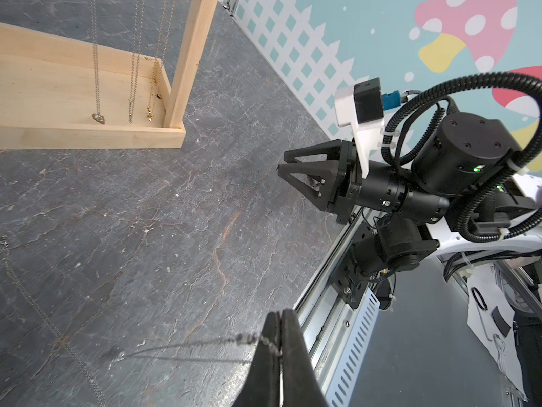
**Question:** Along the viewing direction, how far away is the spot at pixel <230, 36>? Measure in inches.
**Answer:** That's 24.6 inches.

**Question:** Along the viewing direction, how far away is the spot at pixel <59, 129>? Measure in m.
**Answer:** Its depth is about 0.263 metres.

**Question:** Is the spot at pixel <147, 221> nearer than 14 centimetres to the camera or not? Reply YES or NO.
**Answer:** NO

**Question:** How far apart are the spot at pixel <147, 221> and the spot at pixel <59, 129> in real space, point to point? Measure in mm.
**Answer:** It comes to 135 millimetres.

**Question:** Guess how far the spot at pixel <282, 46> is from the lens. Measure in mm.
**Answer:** The depth is 707 millimetres.

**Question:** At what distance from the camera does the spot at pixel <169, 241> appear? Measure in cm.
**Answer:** About 30.4 centimetres.

